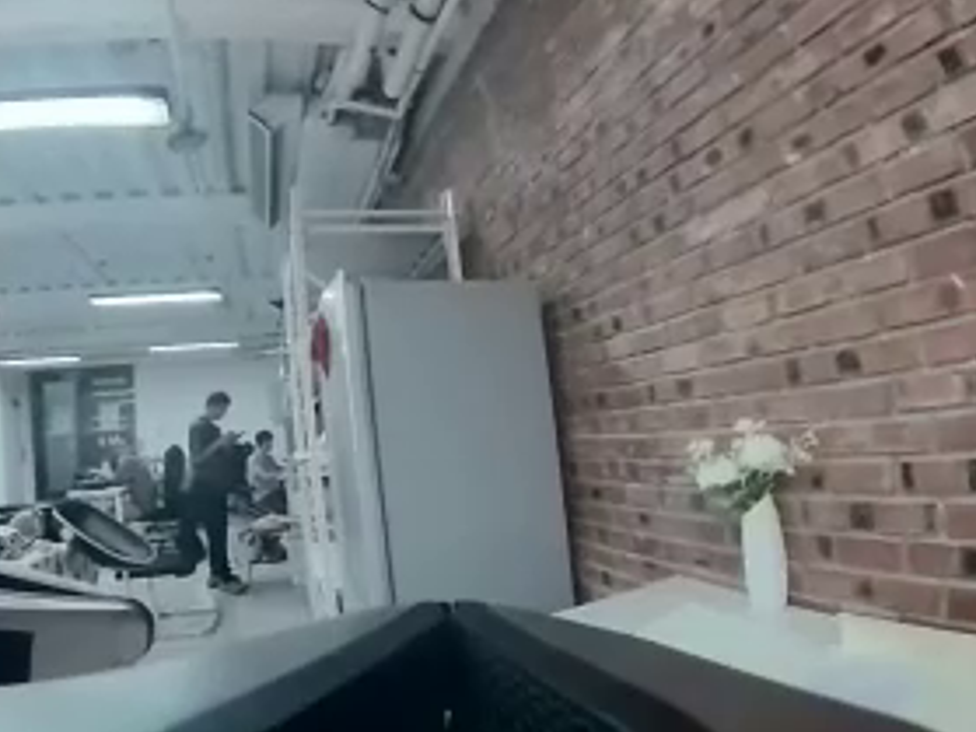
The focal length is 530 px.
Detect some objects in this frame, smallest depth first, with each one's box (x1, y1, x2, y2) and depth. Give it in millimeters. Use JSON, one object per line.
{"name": "white flower vase", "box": [742, 497, 787, 616], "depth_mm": 790}
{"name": "white refrigerator", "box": [318, 277, 574, 613], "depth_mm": 1280}
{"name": "black office chair", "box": [45, 497, 196, 578], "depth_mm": 1808}
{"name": "white metal shelf rack", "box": [283, 189, 465, 616], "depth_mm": 1916}
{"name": "black office chair", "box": [227, 487, 294, 578], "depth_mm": 3898}

